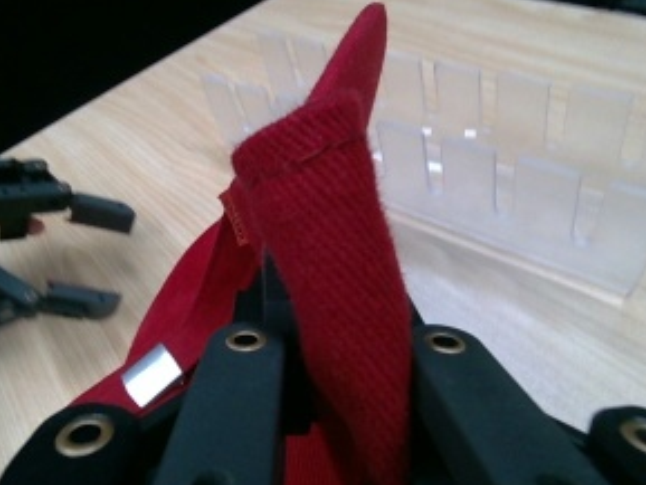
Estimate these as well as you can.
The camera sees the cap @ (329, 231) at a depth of 6.6 cm.
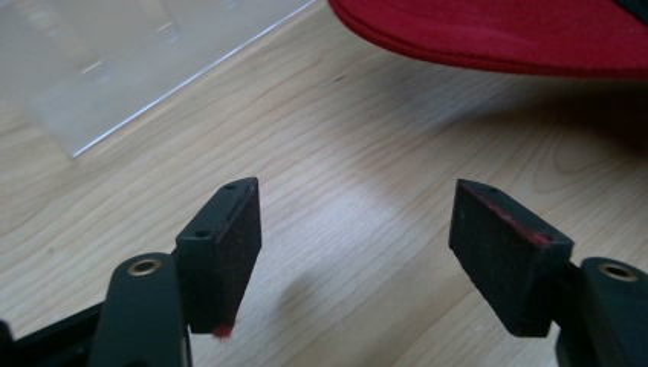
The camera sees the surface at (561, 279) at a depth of 6.9 cm.
